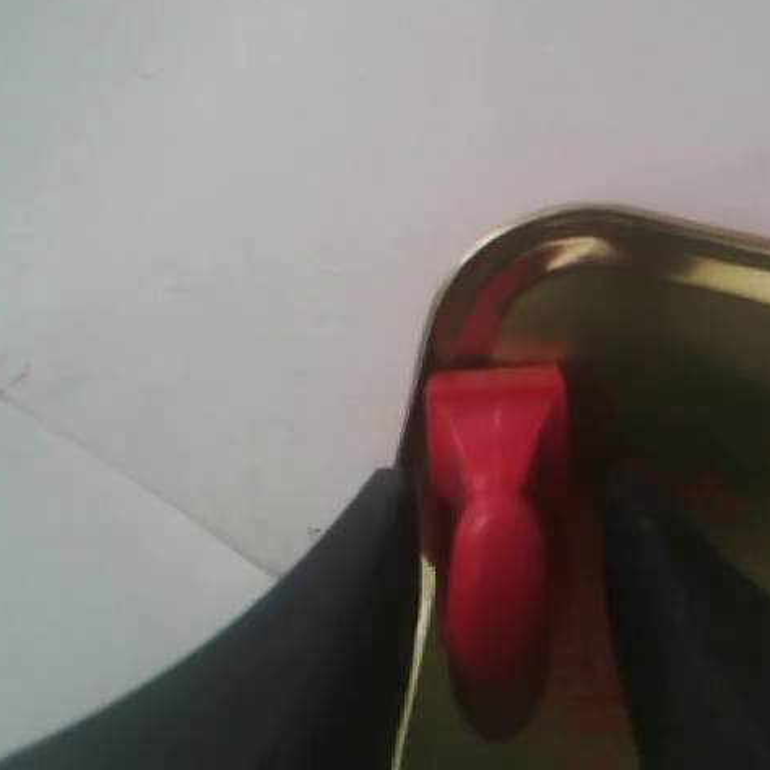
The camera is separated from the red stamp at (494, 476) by 10.1cm.
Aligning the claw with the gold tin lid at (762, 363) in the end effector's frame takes 4.1cm to the right and 2.6cm up.
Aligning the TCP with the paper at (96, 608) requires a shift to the left.
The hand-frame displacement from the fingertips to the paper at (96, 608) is 7.6cm to the left, 2.5cm down and 2.3cm forward.
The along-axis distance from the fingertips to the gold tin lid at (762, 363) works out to 1.8cm.
